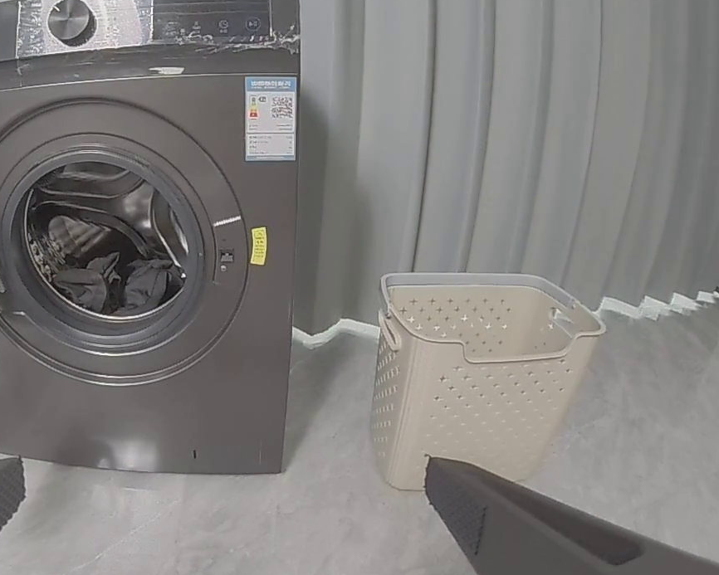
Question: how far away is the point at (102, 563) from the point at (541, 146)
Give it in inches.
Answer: It's about 58.3 in.

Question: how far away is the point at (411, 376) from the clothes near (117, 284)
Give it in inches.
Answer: It's about 21.8 in.

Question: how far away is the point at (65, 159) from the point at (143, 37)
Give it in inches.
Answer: It's about 7.8 in.

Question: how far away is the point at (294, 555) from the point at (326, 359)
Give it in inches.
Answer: It's about 23.8 in.

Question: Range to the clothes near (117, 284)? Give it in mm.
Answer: 726 mm.

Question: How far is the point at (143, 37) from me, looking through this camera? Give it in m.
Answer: Approximately 0.429 m.

